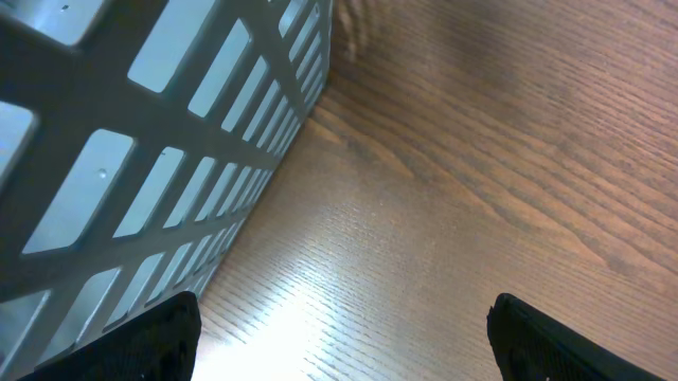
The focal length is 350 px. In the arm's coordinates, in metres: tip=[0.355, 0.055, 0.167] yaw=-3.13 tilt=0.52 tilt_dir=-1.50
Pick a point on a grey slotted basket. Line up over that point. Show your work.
Grey slotted basket: pixel (146, 138)
Where the gripper would land: (345, 249)
Offset right in the picture ≈ -0.046 m
Offset up in the picture ≈ 0.046 m
Picture right, in the arm's axes = (cos(yaw), sin(yaw)) = (cos(-3.13), sin(-3.13)) = (-1.000, -0.012)
Picture up, in the arm's axes = (-sin(yaw), cos(yaw)) = (0.012, -1.000)
Move = offset right × picture right + offset up × picture up = -0.046 × (-1.000, -0.012) + 0.046 × (0.012, -1.000) = (0.047, -0.045) m
Target = tip + move = (0.355, 0.055) + (0.047, -0.045) = (0.402, 0.010) m
Length of the move = √(0.047² + (-0.045)²) = 0.065 m
Lined up already (within 0.02 m)? 0.065 ≥ 0.02, so no
